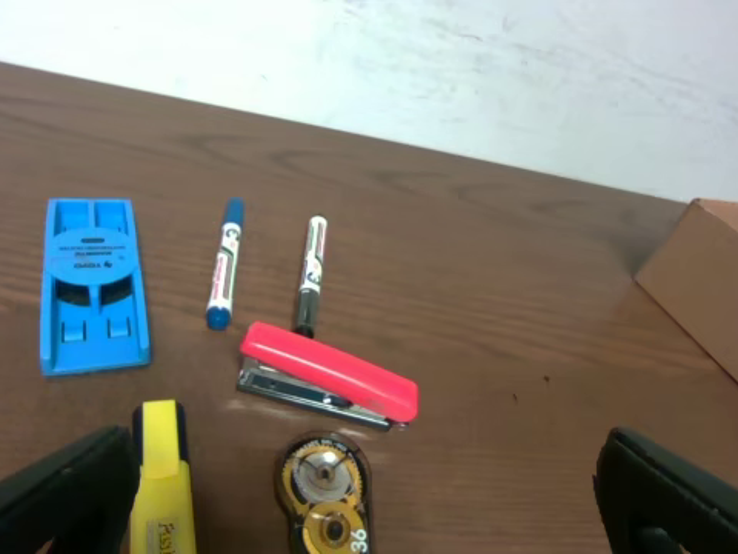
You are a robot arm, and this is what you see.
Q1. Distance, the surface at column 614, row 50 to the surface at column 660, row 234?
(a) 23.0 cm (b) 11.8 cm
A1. a

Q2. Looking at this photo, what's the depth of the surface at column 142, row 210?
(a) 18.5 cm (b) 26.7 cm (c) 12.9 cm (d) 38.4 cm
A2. d

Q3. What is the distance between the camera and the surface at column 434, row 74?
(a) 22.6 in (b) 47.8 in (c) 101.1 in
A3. a

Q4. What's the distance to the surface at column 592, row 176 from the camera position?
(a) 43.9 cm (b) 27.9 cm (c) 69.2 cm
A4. c

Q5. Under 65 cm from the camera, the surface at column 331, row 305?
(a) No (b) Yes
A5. b

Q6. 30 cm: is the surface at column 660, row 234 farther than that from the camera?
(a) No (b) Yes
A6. b

